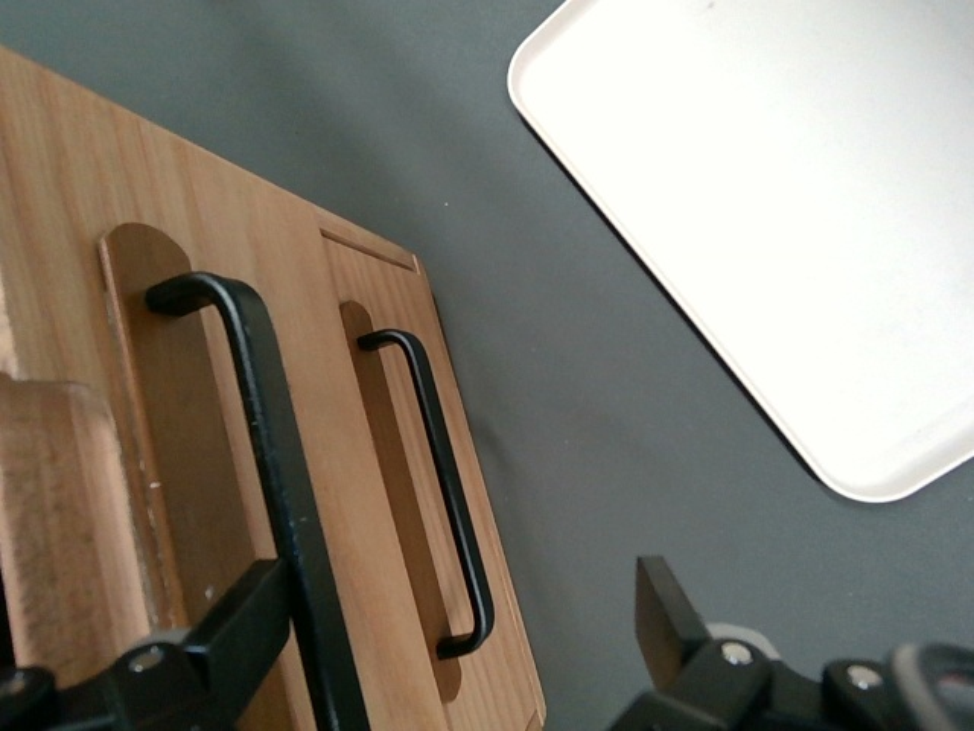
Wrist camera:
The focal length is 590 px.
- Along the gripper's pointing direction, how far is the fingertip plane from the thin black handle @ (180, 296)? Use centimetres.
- 2.8 centimetres.
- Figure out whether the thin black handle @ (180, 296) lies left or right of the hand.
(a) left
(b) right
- a
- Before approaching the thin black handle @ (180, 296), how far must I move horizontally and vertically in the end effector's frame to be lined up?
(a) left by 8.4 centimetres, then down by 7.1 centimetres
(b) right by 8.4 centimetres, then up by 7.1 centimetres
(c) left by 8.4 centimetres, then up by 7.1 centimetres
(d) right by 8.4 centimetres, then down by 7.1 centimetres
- c
